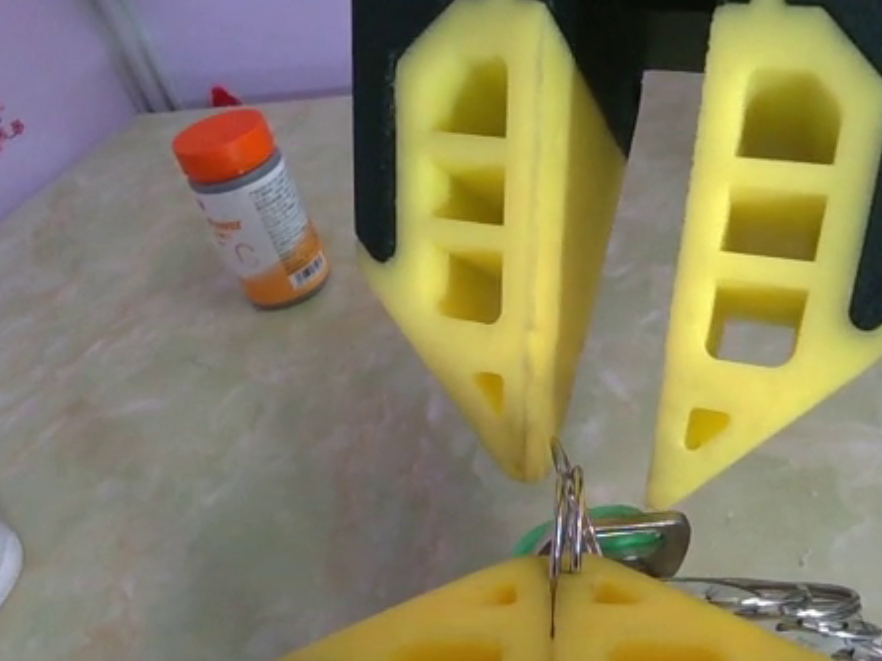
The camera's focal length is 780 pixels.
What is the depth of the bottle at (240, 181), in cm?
43.9
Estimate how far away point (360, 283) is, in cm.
47.8
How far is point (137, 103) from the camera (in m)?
0.813
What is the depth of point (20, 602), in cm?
33.3
